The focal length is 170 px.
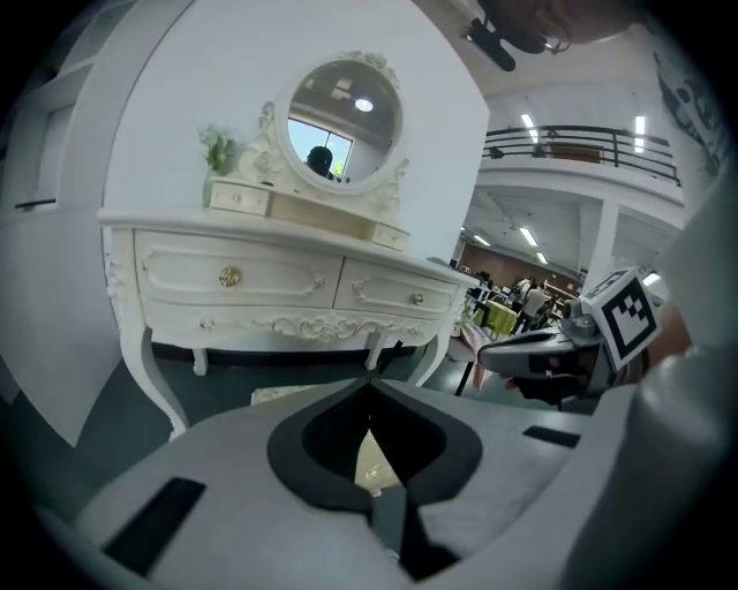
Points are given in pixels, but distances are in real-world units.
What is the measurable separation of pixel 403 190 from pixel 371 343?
0.861 m

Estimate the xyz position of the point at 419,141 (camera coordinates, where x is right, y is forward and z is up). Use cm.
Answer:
(21.6, 63.2, 70.5)

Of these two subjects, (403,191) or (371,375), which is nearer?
(403,191)

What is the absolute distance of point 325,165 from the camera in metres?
0.541

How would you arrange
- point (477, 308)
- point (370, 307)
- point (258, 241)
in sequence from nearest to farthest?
point (258, 241)
point (370, 307)
point (477, 308)

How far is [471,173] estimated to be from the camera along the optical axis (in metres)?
0.877

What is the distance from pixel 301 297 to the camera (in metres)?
0.333

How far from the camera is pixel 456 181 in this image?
0.841 meters

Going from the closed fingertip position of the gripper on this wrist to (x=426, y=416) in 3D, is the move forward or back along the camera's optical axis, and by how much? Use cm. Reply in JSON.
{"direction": "back", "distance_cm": 4.7}

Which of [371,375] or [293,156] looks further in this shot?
[371,375]

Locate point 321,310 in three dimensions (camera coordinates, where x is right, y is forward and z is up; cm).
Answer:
(-10.9, 36.6, -3.3)

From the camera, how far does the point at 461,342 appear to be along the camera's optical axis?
791mm

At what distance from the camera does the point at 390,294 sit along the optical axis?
424mm

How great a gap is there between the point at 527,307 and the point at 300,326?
14.706ft

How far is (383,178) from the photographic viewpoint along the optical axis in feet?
2.091

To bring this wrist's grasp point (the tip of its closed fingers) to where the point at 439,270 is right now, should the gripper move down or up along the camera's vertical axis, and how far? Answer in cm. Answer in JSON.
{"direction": "up", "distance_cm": 11.9}

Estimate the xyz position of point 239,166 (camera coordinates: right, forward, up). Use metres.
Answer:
(-0.422, 0.403, 0.411)

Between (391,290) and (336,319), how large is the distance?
0.485ft

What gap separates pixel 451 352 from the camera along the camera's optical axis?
2.368 ft

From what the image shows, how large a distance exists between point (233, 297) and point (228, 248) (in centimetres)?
8.8

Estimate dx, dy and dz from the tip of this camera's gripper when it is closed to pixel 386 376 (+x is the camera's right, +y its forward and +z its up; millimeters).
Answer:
(90, 962, -474)

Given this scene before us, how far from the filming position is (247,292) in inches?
10.77

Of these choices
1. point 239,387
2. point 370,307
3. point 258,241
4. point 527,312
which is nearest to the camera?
point 258,241

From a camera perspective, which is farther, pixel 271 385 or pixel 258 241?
pixel 271 385

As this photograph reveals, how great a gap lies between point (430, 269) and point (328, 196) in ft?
1.476

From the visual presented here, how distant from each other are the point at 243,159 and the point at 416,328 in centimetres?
76.7

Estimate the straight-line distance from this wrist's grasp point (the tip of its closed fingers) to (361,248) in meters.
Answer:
0.268
